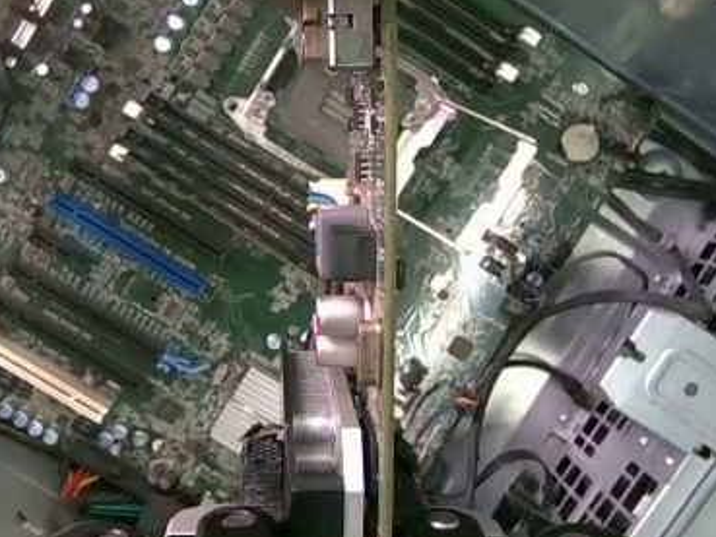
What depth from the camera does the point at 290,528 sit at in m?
0.114

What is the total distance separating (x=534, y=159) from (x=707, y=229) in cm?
11.0

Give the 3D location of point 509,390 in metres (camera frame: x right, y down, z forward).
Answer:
(0.082, 0.067, 0.431)

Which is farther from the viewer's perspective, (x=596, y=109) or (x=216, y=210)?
(x=596, y=109)

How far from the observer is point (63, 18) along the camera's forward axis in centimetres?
36.2

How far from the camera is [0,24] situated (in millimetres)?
345

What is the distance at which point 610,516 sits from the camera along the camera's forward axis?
0.375 meters

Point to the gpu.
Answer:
(385, 245)

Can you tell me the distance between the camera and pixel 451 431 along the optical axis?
1.375 ft

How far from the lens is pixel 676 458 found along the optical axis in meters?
0.355

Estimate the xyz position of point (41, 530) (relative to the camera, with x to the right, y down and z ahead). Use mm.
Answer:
(-145, 121, 344)

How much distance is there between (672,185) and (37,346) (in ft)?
1.141

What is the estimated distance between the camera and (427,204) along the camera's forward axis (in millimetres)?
398

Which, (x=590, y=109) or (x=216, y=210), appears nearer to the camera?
(x=216, y=210)

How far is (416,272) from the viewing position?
404 mm

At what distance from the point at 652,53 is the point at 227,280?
0.228 m

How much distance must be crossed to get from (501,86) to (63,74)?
0.222 metres

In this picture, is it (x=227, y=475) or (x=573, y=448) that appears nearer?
(x=227, y=475)
